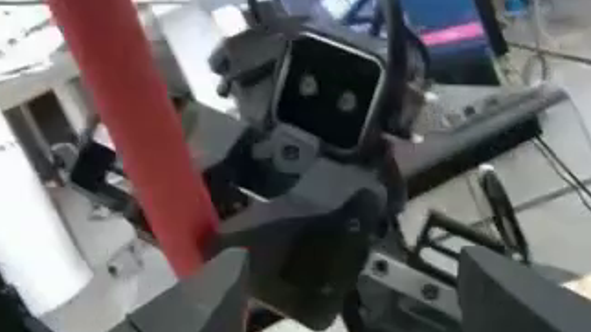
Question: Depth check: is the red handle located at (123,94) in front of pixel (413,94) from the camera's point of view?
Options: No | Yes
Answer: Yes

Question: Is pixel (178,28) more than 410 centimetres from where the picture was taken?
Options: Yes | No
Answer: Yes

